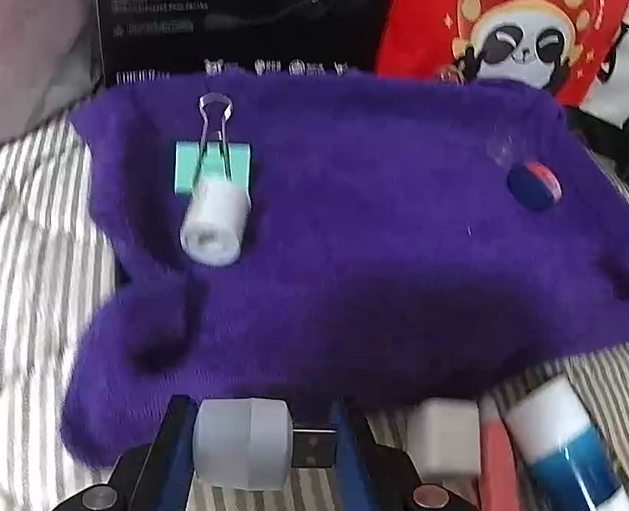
Q1. Estimate the camera's range to point (388, 317).
A1. About 0.223 meters

Q2. Measure point (341, 450) to point (0, 372), straight line.
A2. About 0.165 meters

Q3. Between point (527, 472) and point (341, 450), which is further from where the shot was taken?
A3. Point (527, 472)

Q4. Along the optical axis, what's the offset from point (0, 372) to point (360, 109)?
A4. About 0.142 meters

Q5. Find the distance between point (527, 472) and point (388, 317).
A5. About 0.103 meters

Q6. Find the depth of point (228, 185).
A6. About 0.223 meters

